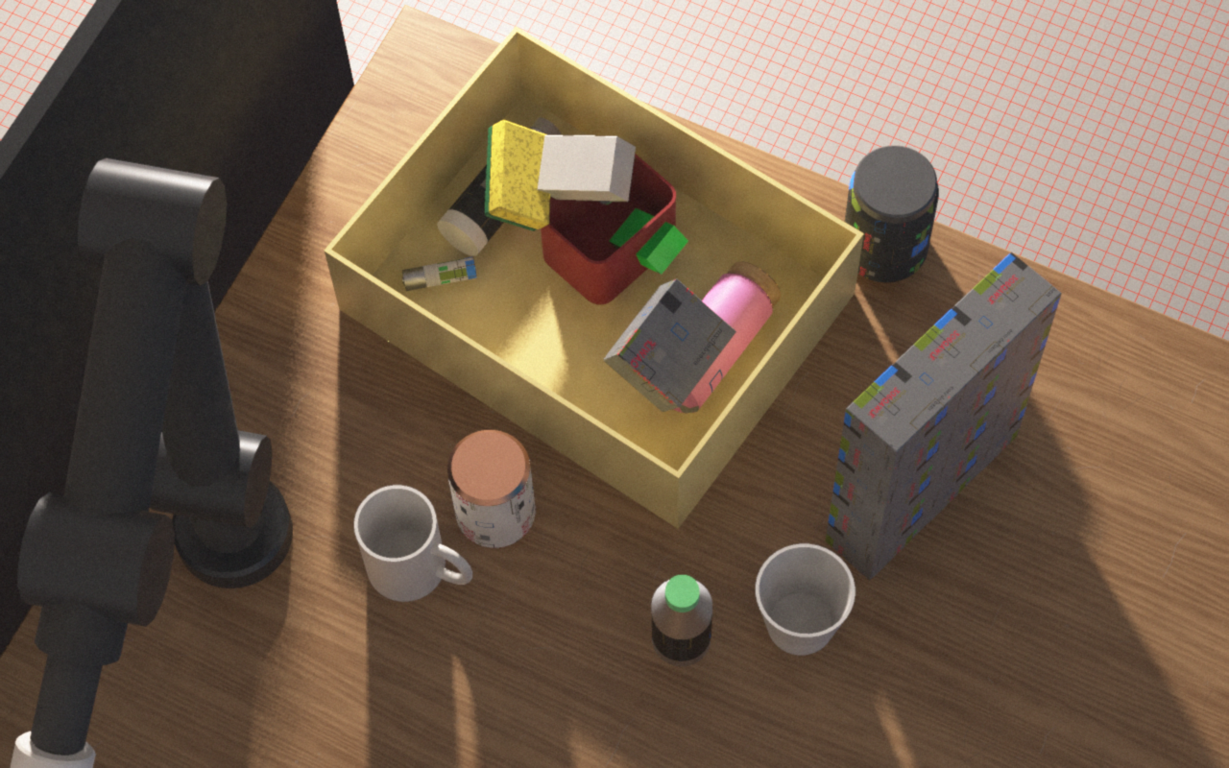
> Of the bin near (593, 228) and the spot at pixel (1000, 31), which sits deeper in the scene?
The spot at pixel (1000, 31).
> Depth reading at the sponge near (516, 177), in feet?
7.7 feet.
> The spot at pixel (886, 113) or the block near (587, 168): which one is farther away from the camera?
The spot at pixel (886, 113).
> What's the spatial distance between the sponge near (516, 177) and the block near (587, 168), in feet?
0.2 feet.
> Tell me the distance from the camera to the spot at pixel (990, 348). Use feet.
6.8 feet.
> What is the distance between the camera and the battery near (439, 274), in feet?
7.9 feet.
